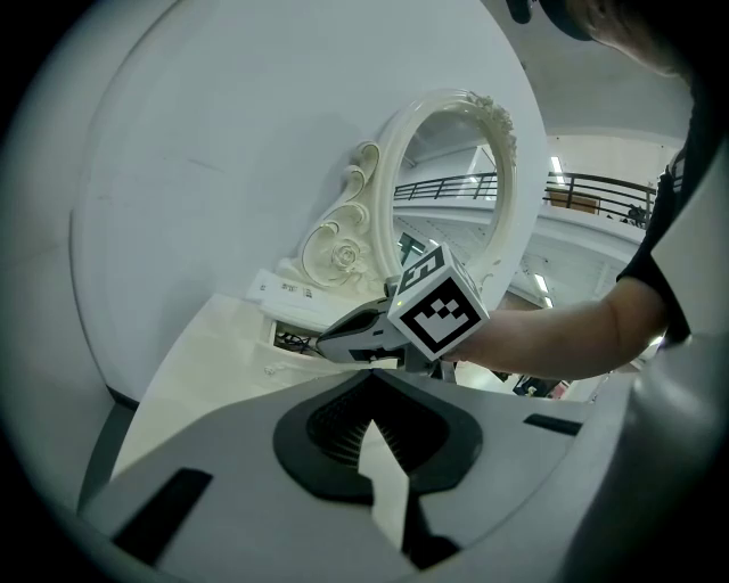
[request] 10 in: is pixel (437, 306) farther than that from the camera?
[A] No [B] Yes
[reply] A
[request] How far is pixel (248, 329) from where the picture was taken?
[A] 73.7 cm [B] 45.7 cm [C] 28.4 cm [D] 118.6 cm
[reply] C
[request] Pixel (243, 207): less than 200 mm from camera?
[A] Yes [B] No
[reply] B
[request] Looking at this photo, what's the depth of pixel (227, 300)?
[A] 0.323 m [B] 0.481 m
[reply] A
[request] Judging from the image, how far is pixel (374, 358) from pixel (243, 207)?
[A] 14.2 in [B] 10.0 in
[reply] A
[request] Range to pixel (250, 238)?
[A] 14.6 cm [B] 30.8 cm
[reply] B
